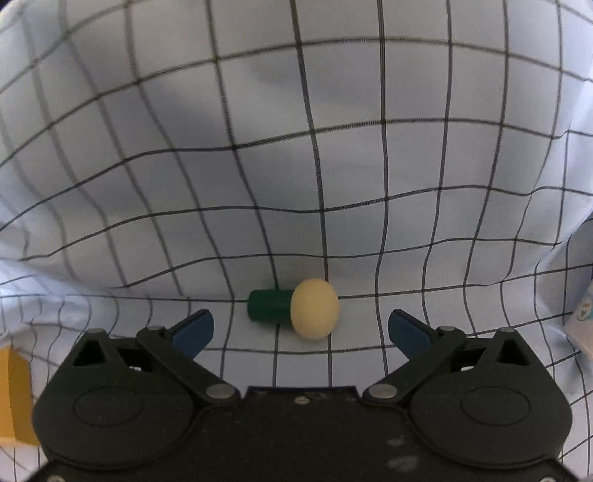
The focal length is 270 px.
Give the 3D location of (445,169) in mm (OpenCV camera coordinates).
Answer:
(85, -45, 147)

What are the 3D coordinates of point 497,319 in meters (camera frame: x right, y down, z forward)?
(0.136, 0.053, 0.154)

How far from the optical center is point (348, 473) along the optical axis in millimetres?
34

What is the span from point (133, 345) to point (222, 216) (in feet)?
0.357

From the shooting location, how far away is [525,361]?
5.5 centimetres

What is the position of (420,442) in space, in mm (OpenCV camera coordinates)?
(22, 38, 39)

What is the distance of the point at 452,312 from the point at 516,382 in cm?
12.8

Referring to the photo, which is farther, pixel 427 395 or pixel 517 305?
pixel 517 305

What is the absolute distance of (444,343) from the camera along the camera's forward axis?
0.073 m

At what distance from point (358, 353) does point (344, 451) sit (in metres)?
0.126

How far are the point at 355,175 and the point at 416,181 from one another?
0.126 feet

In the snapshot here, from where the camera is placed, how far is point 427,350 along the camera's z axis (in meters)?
0.071

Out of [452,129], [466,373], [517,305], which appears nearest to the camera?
[466,373]

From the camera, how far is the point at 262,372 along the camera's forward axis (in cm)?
15.6

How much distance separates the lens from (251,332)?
0.560ft

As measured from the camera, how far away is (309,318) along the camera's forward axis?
147 millimetres

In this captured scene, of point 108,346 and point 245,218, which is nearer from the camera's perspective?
point 108,346

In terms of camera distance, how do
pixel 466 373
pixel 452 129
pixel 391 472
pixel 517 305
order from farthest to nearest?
pixel 517 305, pixel 452 129, pixel 466 373, pixel 391 472

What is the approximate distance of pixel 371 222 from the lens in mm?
168

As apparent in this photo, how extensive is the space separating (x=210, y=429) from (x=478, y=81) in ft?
0.612

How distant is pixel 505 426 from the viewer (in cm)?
3.6

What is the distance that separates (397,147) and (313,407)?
0.445 feet
